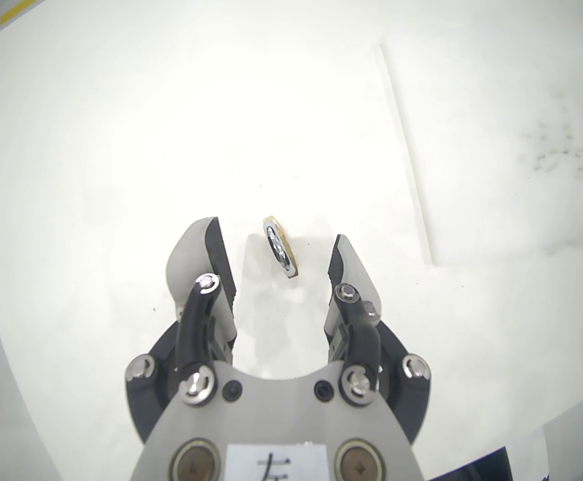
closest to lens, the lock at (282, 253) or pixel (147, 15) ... the lock at (282, 253)
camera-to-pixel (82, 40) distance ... 7 inches
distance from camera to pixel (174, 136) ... 7 inches
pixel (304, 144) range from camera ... 7 inches
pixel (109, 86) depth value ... 7 inches
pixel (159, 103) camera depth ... 7 inches
